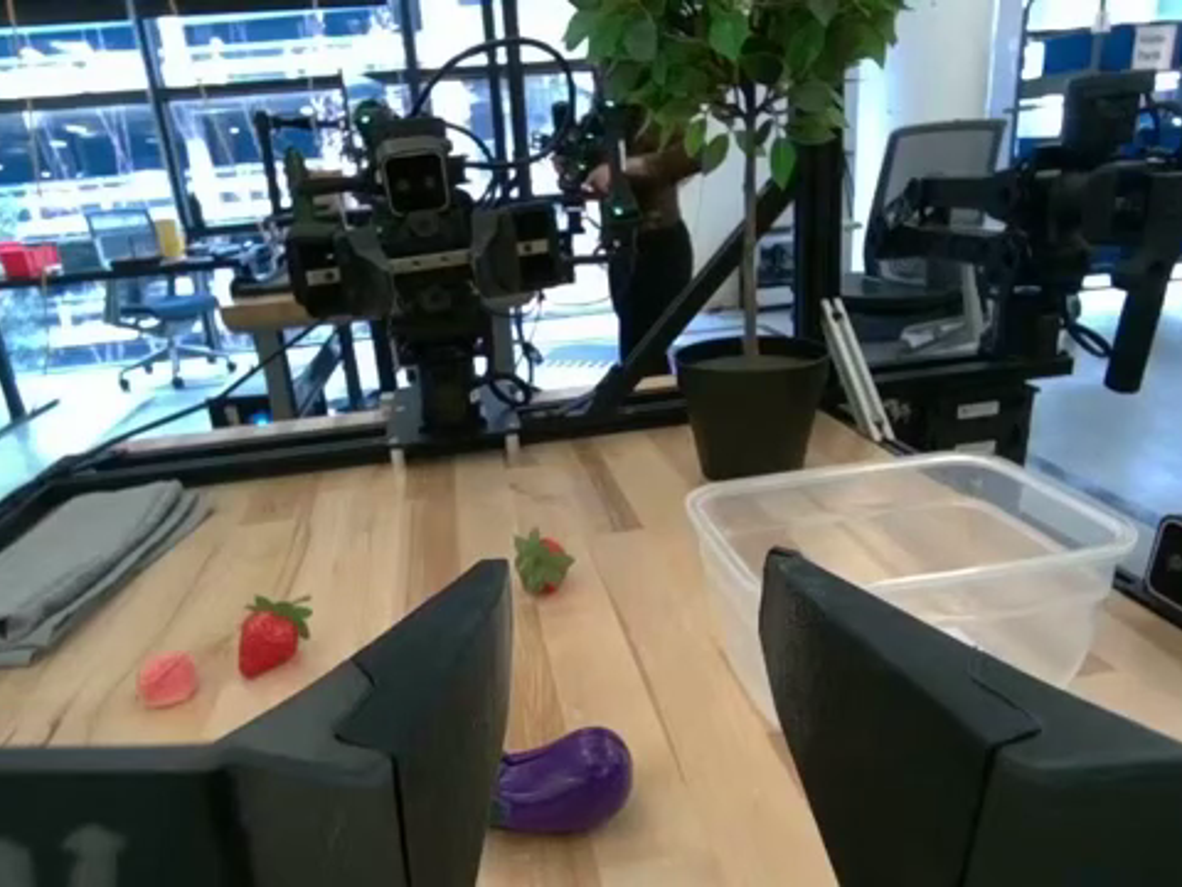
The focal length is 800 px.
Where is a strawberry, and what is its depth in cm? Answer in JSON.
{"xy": [279, 617], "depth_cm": 44.1}
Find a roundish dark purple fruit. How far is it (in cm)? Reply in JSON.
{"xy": [562, 784], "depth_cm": 30.2}
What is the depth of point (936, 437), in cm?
82.2
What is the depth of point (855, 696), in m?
0.077
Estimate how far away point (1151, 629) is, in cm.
40.1
